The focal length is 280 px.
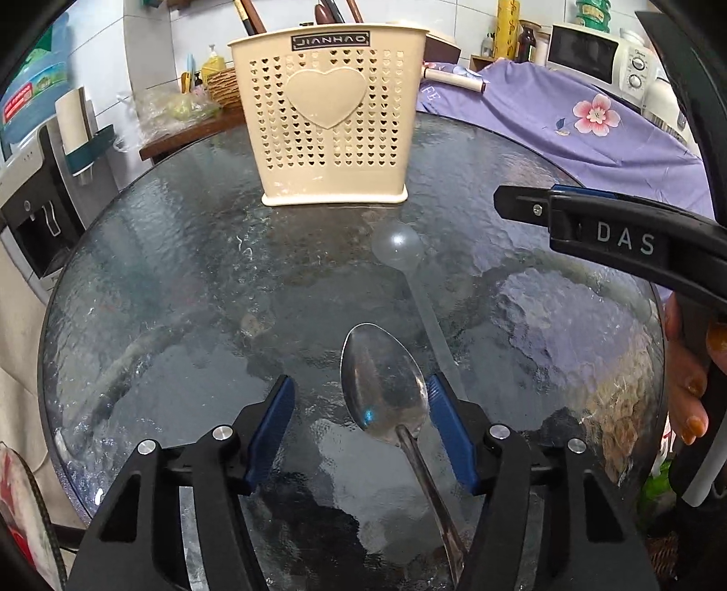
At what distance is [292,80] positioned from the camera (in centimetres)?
14.4

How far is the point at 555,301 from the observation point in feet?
0.552

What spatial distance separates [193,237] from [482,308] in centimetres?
24.0

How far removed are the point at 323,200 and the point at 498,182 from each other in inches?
8.26

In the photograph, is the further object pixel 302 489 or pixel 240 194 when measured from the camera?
pixel 240 194

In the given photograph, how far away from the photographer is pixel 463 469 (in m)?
0.068

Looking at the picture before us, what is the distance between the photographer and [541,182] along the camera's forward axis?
302 mm

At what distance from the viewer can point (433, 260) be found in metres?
0.190

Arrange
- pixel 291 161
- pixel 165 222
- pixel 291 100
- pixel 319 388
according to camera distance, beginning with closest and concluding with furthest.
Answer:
pixel 319 388 → pixel 291 100 → pixel 291 161 → pixel 165 222

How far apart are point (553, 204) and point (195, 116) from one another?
2.911 feet

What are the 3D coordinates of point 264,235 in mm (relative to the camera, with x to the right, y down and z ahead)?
(-78, -56, 208)

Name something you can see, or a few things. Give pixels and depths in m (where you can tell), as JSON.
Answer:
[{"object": "clear plastic spoon", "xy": [398, 247]}, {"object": "metal spoon", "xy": [384, 387], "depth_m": 0.127}, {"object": "cream perforated utensil holder", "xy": [330, 122], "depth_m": 0.174}]

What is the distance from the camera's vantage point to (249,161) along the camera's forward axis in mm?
316

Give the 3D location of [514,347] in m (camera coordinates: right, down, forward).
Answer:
(0.089, 0.024, 0.146)

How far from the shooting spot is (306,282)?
176 mm

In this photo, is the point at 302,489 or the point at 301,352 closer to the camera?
the point at 302,489

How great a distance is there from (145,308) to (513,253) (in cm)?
29.0

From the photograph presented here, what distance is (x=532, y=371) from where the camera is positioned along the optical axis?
0.136 meters
